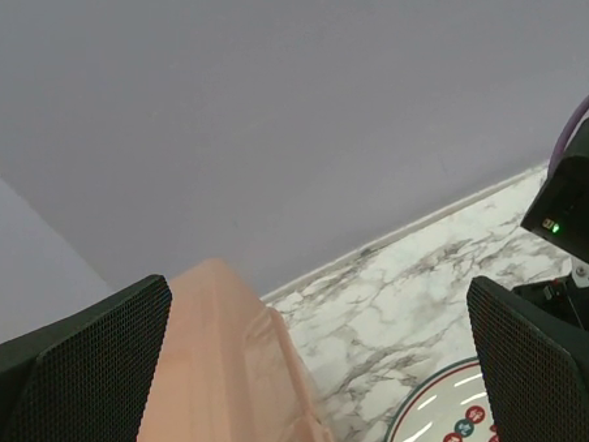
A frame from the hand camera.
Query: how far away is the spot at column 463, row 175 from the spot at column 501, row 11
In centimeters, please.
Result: 22 cm.
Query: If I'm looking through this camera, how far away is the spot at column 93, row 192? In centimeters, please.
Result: 72 cm.
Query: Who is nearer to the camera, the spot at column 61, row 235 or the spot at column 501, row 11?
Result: The spot at column 501, row 11.
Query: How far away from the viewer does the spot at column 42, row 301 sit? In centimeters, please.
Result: 66 cm.
